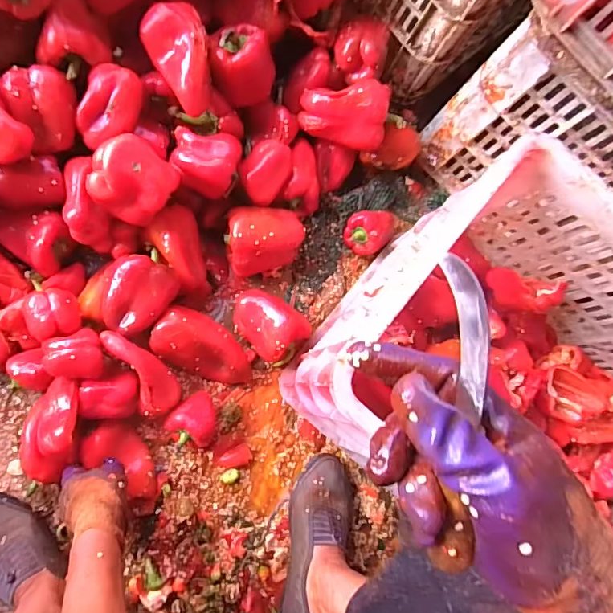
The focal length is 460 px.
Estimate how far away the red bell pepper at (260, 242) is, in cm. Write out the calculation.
Edge pixels: (225, 238), (305, 238)
True size ≈ 11.5 cm
Size in the image = 305 - 225 = 80 px
Distance = focal length × true size / size in the image = 460 × 11.5 / 80 = 66.1 cm
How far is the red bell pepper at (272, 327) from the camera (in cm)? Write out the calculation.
Edge pixels: (236, 295), (296, 350)
True size ≈ 11.7 cm
Size in the image = √((296 - 236)² + (350 - 295)²) = 81 px
Distance = focal length × true size / size in the image = 460 × 11.7 / 81 = 66.4 cm
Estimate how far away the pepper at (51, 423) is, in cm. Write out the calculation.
Edge pixels: (55, 378), (49, 483)
True size ≈ 13.5 cm
Size in the image = √((55 - 49)² + (483 - 378)²) = 105 px
Distance = focal length × true size / size in the image = 460 × 13.5 / 105 = 59.1 cm
